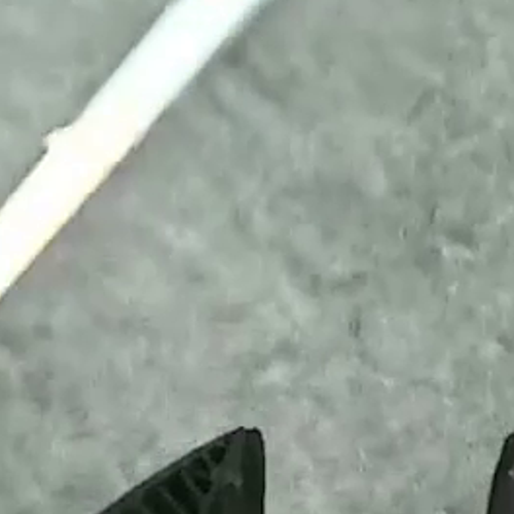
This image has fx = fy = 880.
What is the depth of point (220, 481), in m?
0.117
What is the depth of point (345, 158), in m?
0.199
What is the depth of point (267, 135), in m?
0.197
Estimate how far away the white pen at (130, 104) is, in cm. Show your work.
Actual size ~ 1.3 cm
Edges: (105, 83), (152, 124)
Size in the image = sqrt((152 - 105)**2 + (124 - 83)**2) = 62 px
Distance = focal length * actual size / size in the image = 880 * 1.3 / 62 = 18.5 cm
